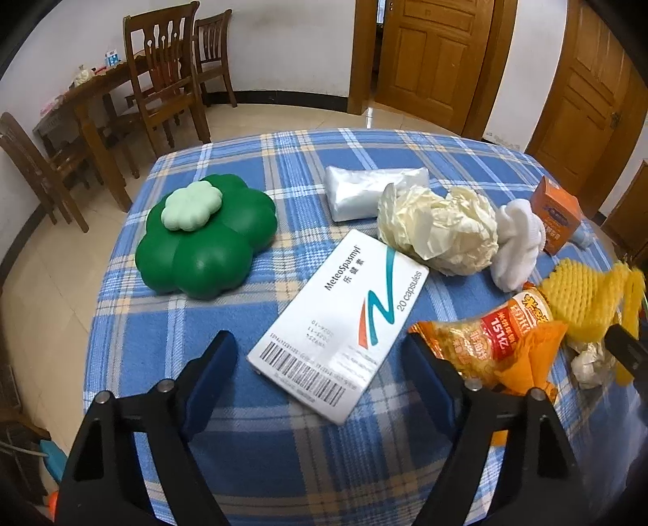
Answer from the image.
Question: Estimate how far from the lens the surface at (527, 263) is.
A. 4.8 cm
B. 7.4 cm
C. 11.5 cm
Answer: C. 11.5 cm

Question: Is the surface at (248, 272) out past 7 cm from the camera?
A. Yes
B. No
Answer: A. Yes

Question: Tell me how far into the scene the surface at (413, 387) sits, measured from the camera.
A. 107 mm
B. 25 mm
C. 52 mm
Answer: A. 107 mm

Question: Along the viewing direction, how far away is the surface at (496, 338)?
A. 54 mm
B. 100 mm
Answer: B. 100 mm

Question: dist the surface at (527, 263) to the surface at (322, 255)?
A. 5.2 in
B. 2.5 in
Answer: A. 5.2 in

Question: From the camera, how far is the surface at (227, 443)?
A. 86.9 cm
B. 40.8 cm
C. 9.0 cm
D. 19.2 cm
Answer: C. 9.0 cm

